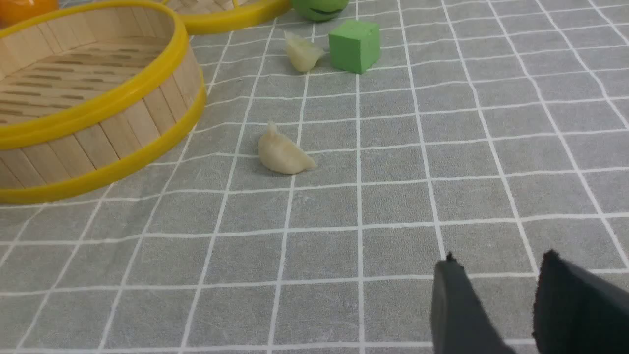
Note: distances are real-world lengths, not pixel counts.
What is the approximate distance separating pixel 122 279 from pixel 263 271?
3.45 inches

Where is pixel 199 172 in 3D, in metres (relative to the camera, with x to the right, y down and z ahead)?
(-0.094, -0.009, 0.335)

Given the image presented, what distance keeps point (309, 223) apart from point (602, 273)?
0.545 ft

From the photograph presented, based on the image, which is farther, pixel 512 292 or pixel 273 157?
pixel 273 157

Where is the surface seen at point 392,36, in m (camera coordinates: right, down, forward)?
(0.071, -0.153, 0.460)

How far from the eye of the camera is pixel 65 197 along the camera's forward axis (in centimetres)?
34.1

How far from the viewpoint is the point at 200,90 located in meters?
0.401

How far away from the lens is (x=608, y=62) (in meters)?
0.377

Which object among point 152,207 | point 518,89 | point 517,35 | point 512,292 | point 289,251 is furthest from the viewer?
point 517,35

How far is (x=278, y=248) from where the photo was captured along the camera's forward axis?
0.277 meters

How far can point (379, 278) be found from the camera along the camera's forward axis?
25.1 centimetres

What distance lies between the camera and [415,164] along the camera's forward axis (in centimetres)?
31.7

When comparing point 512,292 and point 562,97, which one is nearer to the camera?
point 512,292

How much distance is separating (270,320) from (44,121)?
20.6cm

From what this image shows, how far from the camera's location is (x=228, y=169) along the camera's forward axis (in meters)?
0.338

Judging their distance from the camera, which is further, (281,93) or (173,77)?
(281,93)

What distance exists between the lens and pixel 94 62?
435 millimetres

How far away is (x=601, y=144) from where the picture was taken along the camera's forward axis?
0.307 m

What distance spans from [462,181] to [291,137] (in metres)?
0.139

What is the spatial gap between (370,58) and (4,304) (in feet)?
1.107

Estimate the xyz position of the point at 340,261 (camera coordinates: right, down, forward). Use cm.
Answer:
(1.0, 4.5, 26.4)

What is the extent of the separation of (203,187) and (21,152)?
0.125 meters

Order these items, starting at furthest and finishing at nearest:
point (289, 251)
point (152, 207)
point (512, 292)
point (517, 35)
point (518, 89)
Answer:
point (517, 35) > point (518, 89) > point (152, 207) > point (289, 251) > point (512, 292)
